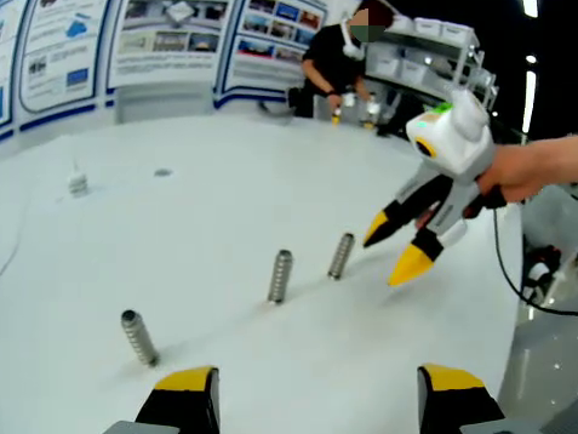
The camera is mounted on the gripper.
| nearer to lens (the point at [244, 103] / the point at [382, 383]) | point at [382, 383] |
| camera depth of the point at [348, 32] (mm) | 1234 |
| Distance (the point at [230, 318], the point at [404, 163]) (mm) | 900 |
